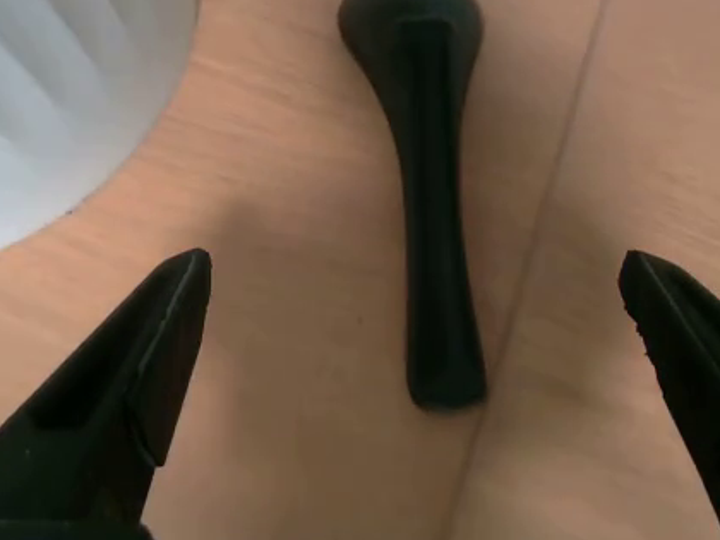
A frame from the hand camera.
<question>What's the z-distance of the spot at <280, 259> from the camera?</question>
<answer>183 millimetres or so.</answer>
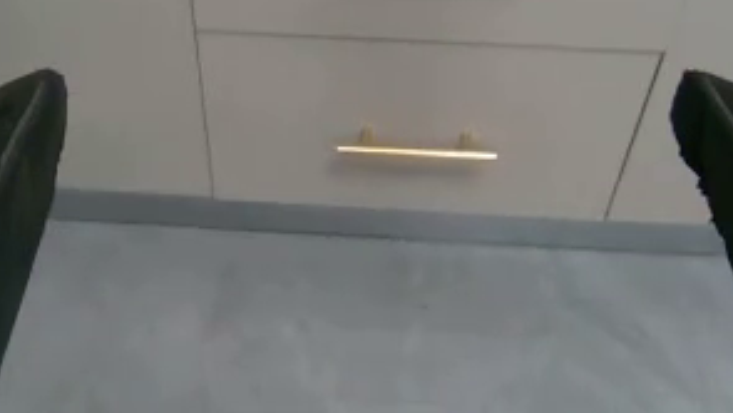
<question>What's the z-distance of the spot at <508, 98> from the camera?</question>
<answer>713 millimetres or so.</answer>
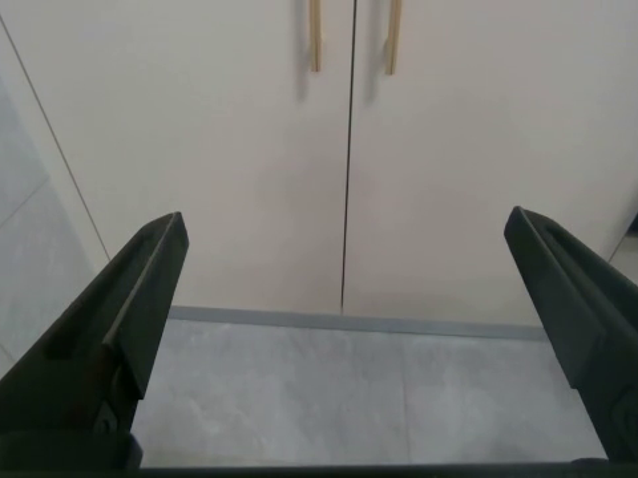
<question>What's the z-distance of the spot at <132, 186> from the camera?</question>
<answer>625 millimetres or so.</answer>
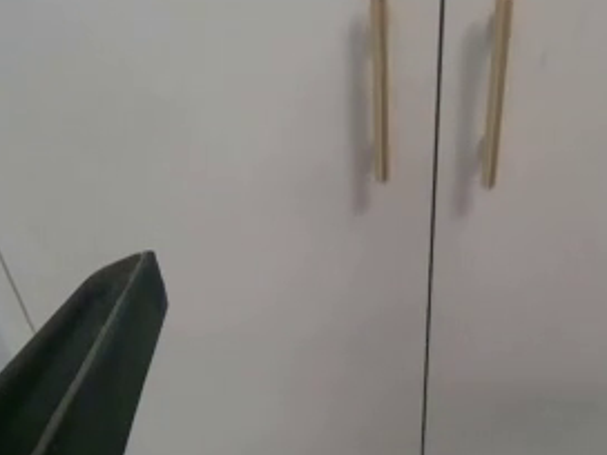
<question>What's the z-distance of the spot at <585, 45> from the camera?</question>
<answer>492 millimetres or so.</answer>
